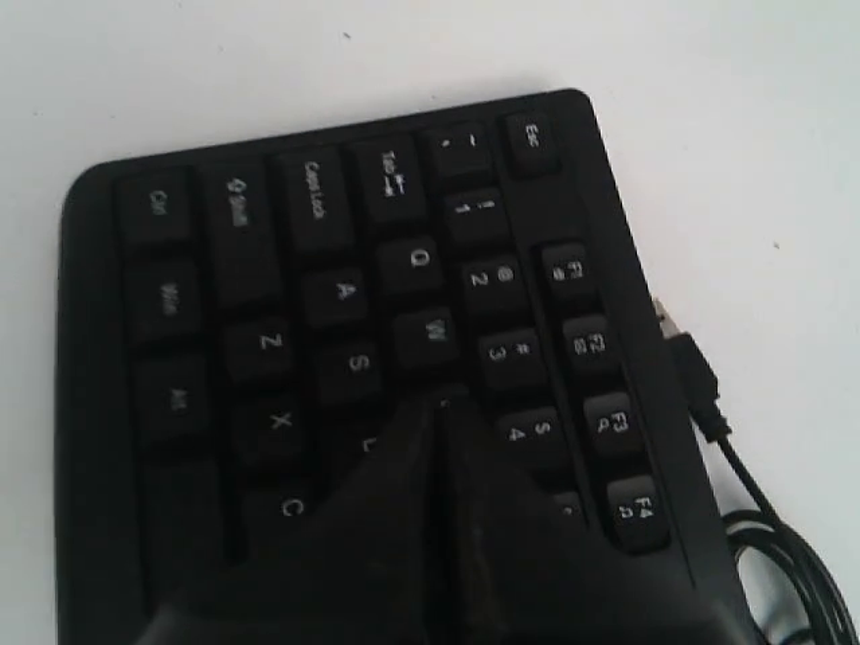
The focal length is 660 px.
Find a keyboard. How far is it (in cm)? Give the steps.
Pixel: (261, 292)
Opposite edges: (57, 382), (664, 350)
Span in pixels = √((664 - 57)² + (382 - 350)²) = 608 px
Actual span ≈ 14.1 cm
Distance from the camera = focal length · actual span / span in pixels = 660 · 14.1 / 608 = 15.3 cm
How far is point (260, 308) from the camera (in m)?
0.155
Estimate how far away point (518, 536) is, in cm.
7.1
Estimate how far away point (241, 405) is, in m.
0.148
